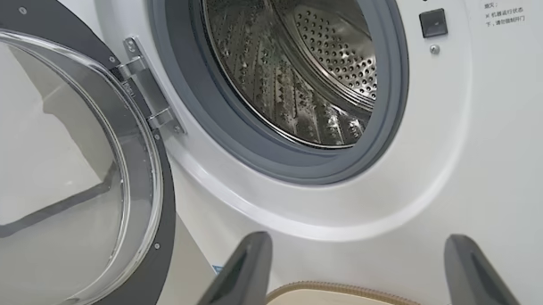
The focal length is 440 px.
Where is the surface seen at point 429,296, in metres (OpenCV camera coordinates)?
(0.197, 0.182, 0.525)

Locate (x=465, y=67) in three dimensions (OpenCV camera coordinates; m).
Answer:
(0.167, -0.074, 0.363)

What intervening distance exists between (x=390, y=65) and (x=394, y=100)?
0.117ft

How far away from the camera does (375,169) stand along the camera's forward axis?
1.626ft

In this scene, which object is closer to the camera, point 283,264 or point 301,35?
point 283,264

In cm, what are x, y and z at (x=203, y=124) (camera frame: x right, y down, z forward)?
(-8.7, -3.6, 60.7)

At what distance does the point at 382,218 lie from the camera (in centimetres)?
52.2

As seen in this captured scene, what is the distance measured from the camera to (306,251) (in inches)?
24.48

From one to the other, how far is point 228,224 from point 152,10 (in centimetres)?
32.0

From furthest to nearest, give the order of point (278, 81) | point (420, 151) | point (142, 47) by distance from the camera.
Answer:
point (278, 81), point (142, 47), point (420, 151)

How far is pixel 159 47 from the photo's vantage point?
575 mm

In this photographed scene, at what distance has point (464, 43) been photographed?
355 millimetres

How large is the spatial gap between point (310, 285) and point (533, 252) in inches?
12.89

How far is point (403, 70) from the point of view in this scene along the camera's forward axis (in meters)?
0.410

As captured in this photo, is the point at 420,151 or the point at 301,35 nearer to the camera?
the point at 420,151

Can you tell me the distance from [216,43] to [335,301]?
39.6 centimetres

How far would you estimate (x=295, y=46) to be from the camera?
0.759m

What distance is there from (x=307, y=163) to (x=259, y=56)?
21.3 cm

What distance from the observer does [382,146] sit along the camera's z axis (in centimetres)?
47.0

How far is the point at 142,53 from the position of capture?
59.8 cm

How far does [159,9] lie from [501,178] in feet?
1.384

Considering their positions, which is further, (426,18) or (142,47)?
(142,47)

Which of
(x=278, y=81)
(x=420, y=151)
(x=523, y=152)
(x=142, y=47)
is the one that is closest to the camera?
(x=523, y=152)
